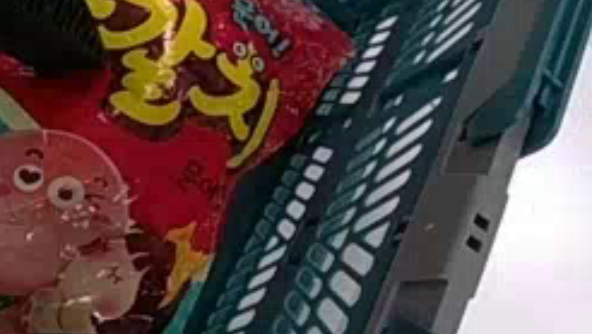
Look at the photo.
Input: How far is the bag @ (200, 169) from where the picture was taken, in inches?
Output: 7.2 in
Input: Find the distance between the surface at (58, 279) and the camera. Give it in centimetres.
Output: 16.0 cm
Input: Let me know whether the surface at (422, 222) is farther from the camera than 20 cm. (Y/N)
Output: N
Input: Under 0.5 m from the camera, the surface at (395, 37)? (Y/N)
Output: Y
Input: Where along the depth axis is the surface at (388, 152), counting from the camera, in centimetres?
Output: 16.5 cm
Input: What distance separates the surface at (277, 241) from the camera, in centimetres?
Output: 20.3 cm
